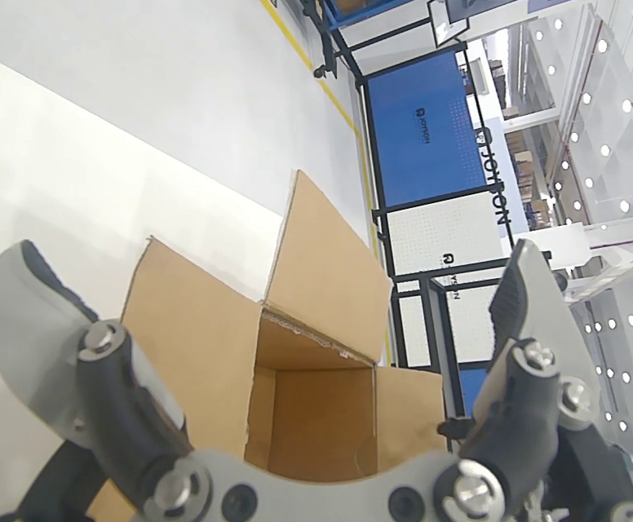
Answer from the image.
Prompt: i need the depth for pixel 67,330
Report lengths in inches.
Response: 3.3 inches

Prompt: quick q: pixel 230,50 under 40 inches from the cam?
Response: No

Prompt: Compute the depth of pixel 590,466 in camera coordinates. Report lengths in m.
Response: 0.074 metres

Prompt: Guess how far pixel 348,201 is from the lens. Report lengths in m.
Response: 2.933 metres

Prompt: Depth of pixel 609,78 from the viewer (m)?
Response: 4.255 metres

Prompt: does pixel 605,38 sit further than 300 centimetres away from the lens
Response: Yes

